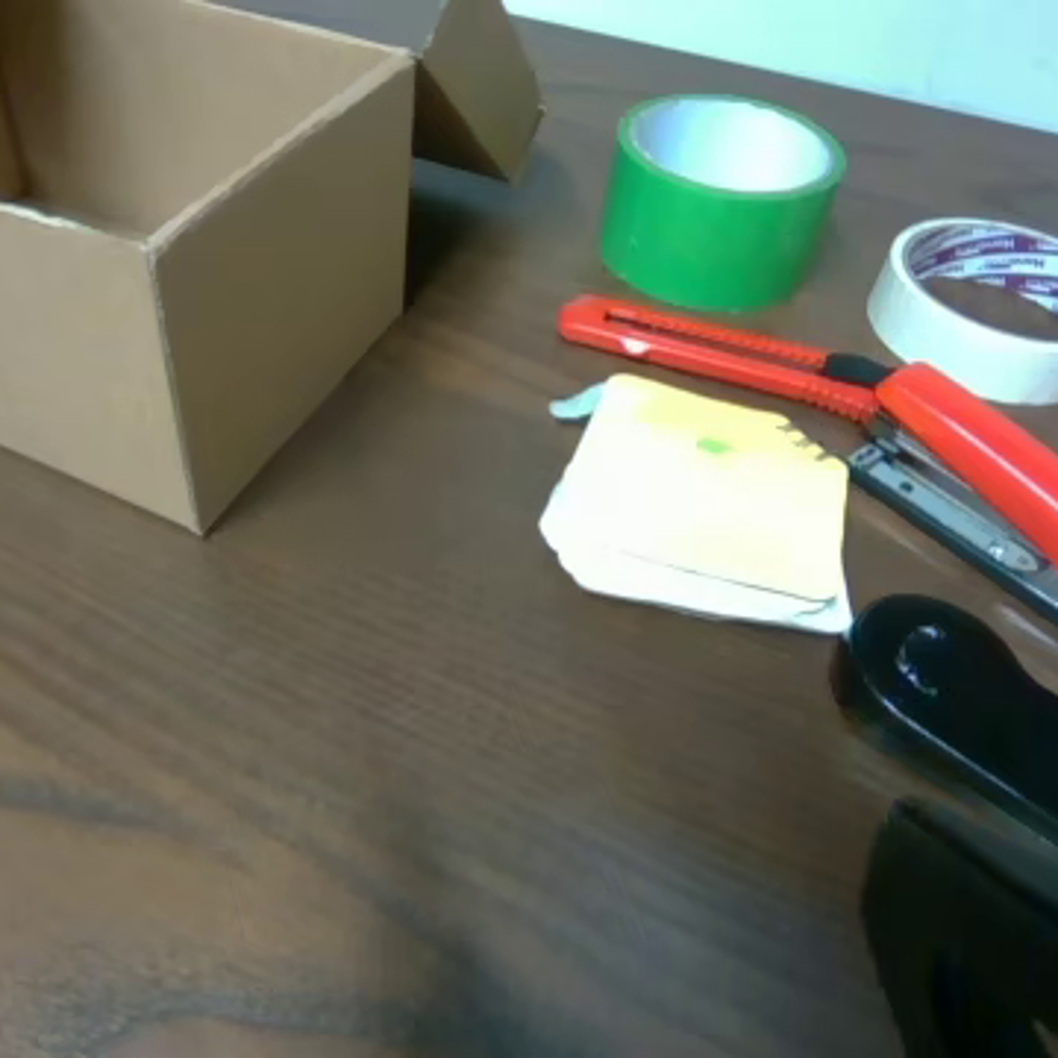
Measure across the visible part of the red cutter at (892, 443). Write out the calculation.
Actual span ≈ 4.1 cm
Edges: (867, 488), (937, 369)
Apparent span = √((937 − 867)² + (488 − 369)²) = 138 px
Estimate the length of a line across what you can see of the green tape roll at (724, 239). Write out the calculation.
Actual span ≈ 7.9 cm
Edges: (613, 186), (822, 220)
Apparent span = √((822 − 613)² + (220 − 186)²) = 212 px
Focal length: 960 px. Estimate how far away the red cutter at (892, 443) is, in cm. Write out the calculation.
Depth = focal length × actual span ÷ apparent span = 960 × 4.1 ÷ 138 = 28.5 cm
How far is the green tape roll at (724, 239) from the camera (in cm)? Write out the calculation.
Depth = focal length × actual span ÷ apparent span = 960 × 7.9 ÷ 212 = 35.8 cm
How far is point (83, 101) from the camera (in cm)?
37.7
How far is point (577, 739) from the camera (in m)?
0.25
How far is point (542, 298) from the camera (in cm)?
38.1
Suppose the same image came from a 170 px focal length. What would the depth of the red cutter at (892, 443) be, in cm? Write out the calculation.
Depth = focal length × actual span ÷ apparent span = 170 × 4.1 ÷ 138 = 5.1 cm
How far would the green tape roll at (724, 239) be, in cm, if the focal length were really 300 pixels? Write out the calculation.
Depth = focal length × actual span ÷ apparent span = 300 × 7.9 ÷ 212 = 11.2 cm
